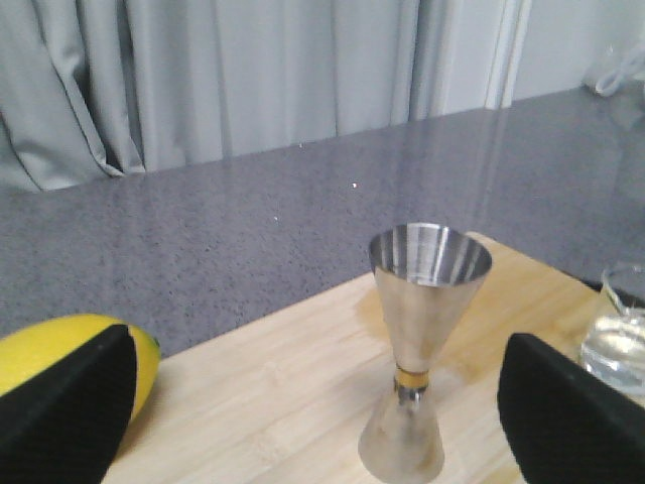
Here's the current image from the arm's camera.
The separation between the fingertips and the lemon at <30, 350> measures 16 cm.
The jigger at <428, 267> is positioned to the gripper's right.
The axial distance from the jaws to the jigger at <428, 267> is 8 cm.
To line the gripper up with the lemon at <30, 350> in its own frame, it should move 12 cm to the left and 5 cm down.
